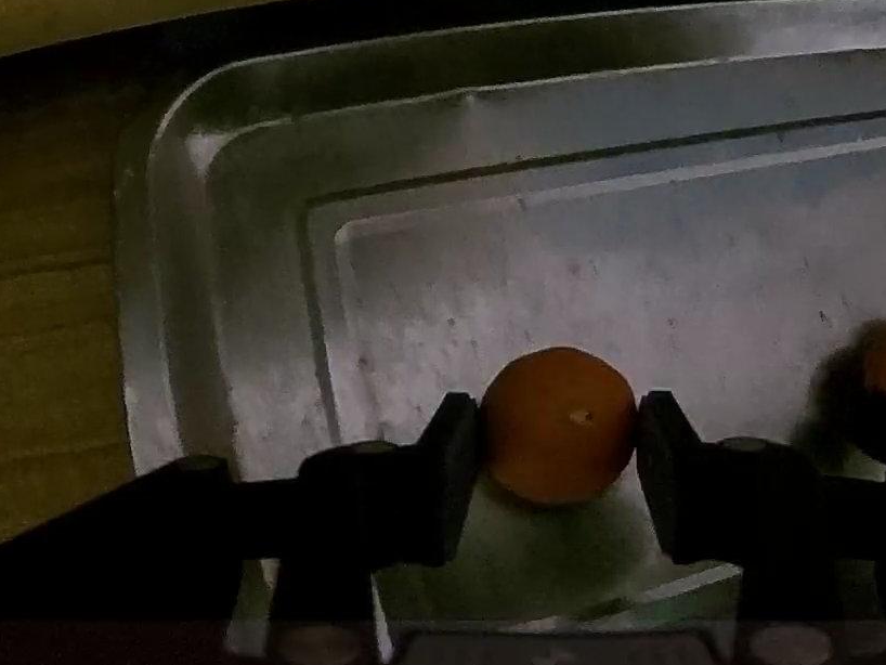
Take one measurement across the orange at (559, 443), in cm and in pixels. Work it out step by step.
Real size ~ 3.5 cm
Edges: (559, 346), (559, 506)
Size in pixels = 506 - 346 = 160 px
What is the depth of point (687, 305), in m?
0.199
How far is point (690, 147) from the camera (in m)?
0.216
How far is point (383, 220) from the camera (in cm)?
19.5
